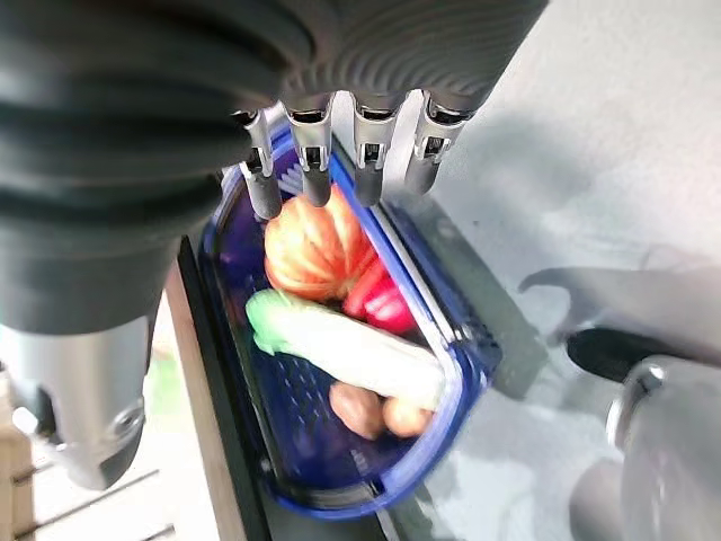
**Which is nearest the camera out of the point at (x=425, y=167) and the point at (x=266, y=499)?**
The point at (x=425, y=167).

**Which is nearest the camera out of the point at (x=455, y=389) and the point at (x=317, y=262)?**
The point at (x=455, y=389).

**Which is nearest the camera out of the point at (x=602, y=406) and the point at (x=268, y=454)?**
The point at (x=268, y=454).

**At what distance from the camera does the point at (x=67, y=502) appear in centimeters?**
50.8 centimetres.

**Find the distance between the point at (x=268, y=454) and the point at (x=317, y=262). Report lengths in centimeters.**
26.1 centimetres.

